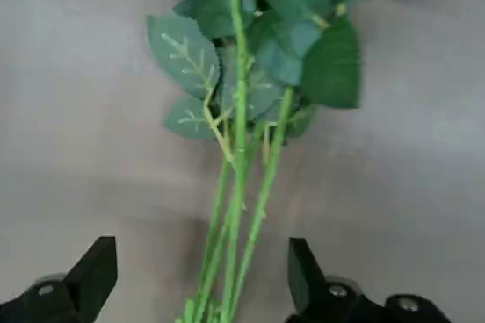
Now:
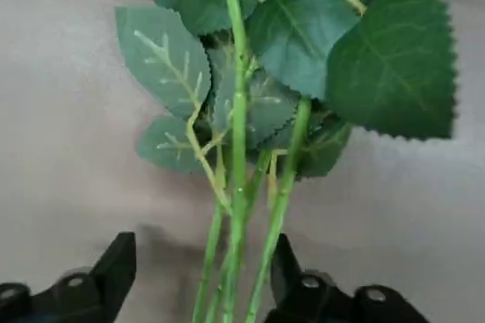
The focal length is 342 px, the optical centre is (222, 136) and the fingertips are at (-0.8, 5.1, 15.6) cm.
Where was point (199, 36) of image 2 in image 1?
[211, 39]
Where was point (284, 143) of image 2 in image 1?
[274, 117]
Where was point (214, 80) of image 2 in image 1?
[223, 71]
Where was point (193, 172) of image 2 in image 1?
[205, 141]
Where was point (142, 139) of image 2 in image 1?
[167, 116]
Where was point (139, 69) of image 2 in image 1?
[165, 62]
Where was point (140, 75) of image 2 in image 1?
[166, 66]
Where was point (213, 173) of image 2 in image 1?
[222, 138]
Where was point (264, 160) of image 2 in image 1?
[259, 129]
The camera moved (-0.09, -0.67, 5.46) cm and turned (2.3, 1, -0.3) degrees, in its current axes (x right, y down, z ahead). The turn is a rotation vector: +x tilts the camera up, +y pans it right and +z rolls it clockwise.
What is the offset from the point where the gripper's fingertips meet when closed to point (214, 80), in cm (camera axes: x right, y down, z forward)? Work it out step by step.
In image 1: (223, 71)
Lens distortion: small
Without the rotation = (223, 71) rotated by (-2.3, -1, 0.3) degrees = (217, 85)
Shift in y = 85 - 80 = 5 px, too small to triangulate
Depth ≈ 14.1 cm
Right of the camera = (x - centre x) * depth / focal length = (214 - 222) * 14.1 / 342 = -0.3 cm
Down from the camera = (y - centre y) * depth / focal length = (80 - 136) * 14.1 / 342 = -2.3 cm
From the fingertips = (right, down, depth) - fingertips = (-0.3, -2.3, 14.1) - (-0.8, 5.1, 15.6) = (0.5, -7.4, -1.5) cm
Between the fingers? no
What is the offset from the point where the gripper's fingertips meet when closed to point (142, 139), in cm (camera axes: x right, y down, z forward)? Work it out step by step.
In image 1: (167, 116)
Lens distortion: small
Without the rotation = (167, 116) rotated by (-2.3, -1, 0.3) degrees = (161, 129)
Shift in x = 161 - 142 = 19 px
Pixels from centre = 161 - 222 = -61 px
Depth = (focal length * move right - pixels from centre * move ahead) / shift = (342 * (-0.09) - (-61) * 5.46) / 19 = (-30.78 - (-333.06)) / 19 = 302.28 / 19 = 15.9 cm
Right of the camera = (x - centre x) * depth / focal length = (142 - 222) * 15.9 / 342 = -3.7 cm
Down from the camera = (y - centre y) * depth / focal length = (139 - 136) * 15.9 / 342 = 0.1 cm
From the fingertips = (right, down, depth) - fingertips = (-3.7, 0.1, 15.9) - (-0.8, 5.1, 15.6) = (-2.9, -5.0, 0.3) cm
Between the fingers? no
